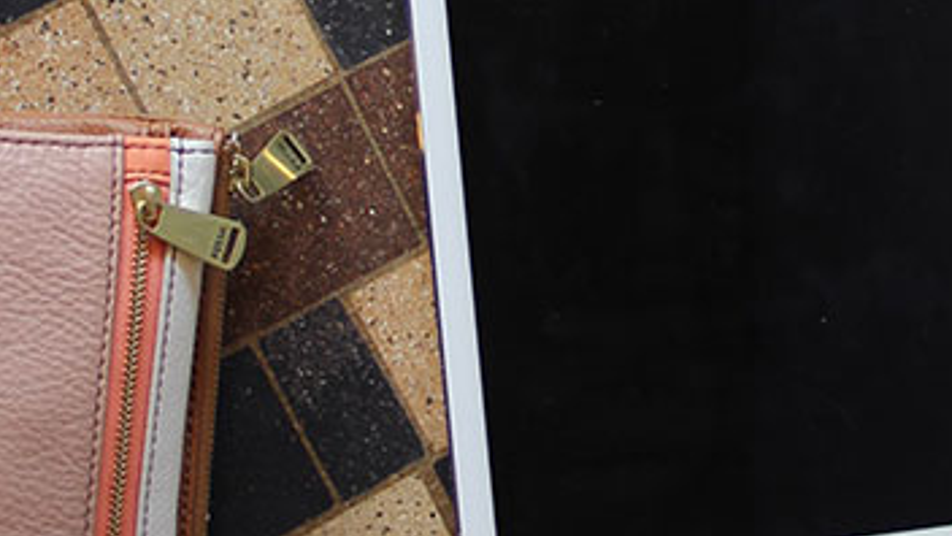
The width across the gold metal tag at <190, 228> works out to 11 mm.
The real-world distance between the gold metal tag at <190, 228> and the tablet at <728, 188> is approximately 139 mm.
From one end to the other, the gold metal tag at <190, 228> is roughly 32 mm.
